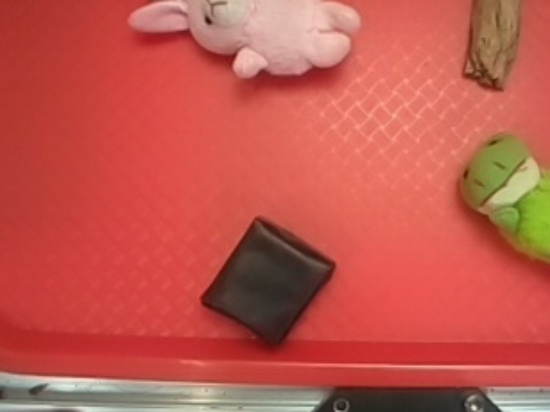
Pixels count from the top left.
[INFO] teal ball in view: No.
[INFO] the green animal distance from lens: 0.266 metres.
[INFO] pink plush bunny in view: Yes.
